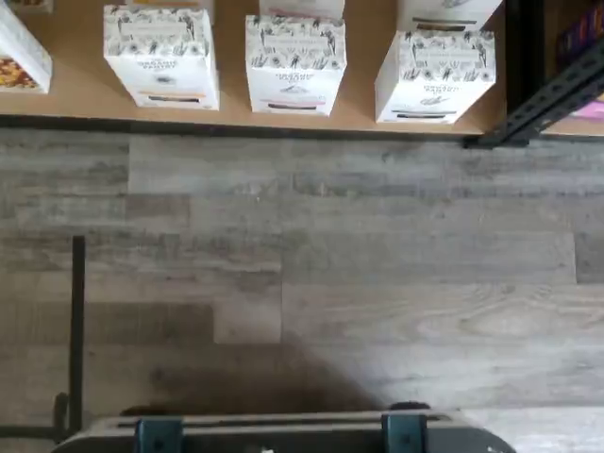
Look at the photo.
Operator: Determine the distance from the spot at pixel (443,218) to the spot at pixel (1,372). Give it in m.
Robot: 0.732 m.
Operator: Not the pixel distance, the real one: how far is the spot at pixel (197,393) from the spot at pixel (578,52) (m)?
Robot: 0.738 m.
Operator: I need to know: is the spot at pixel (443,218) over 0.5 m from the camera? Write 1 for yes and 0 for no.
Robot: 1
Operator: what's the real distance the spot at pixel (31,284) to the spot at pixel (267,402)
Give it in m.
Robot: 0.408 m.
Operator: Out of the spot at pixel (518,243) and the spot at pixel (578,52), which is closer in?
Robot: The spot at pixel (578,52).
